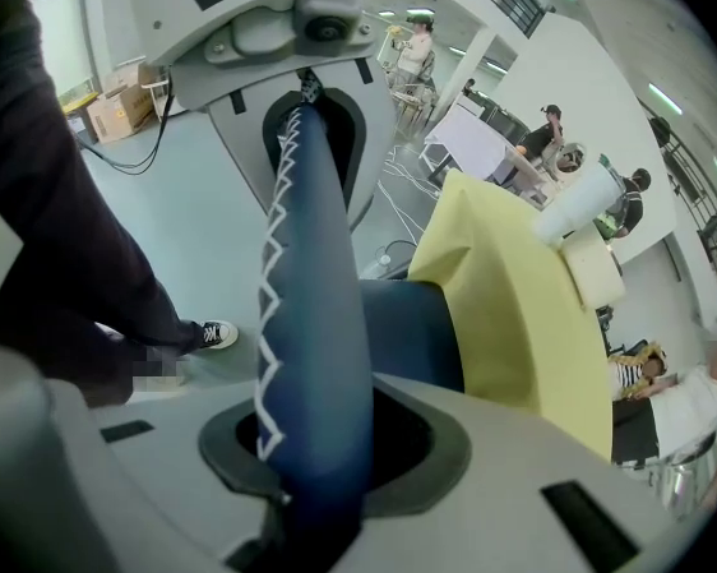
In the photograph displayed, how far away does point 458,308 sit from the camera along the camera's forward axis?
310 mm

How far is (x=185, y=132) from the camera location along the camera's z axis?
3.606 ft

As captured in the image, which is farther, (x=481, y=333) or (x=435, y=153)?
(x=435, y=153)

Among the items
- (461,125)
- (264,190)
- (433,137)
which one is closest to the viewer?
(264,190)

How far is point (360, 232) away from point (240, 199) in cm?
81.0

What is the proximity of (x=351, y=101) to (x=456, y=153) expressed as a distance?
5.578ft

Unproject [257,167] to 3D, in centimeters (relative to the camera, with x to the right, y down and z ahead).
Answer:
(-5.8, -6.9, 9.1)

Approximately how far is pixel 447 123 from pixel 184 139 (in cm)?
238.9

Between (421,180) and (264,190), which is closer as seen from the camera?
(264,190)

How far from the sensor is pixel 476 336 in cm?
27.4

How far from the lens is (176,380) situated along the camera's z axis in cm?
56.3

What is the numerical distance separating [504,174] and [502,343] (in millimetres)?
1905

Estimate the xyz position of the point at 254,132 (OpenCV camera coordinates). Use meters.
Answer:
(-0.056, -0.086, 0.079)

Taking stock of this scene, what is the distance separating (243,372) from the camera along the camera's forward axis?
69.9 centimetres

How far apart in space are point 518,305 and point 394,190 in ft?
5.117

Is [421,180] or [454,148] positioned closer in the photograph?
[454,148]

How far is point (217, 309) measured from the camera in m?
0.756

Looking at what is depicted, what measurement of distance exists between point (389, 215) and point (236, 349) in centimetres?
128.8

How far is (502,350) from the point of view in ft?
0.763

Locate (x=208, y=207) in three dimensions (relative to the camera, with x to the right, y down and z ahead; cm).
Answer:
(-91.9, -48.4, 92.7)

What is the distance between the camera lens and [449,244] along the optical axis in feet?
1.111

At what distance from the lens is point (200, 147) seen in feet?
3.556

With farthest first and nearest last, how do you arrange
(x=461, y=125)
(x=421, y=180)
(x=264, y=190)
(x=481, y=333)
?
1. (x=421, y=180)
2. (x=461, y=125)
3. (x=481, y=333)
4. (x=264, y=190)
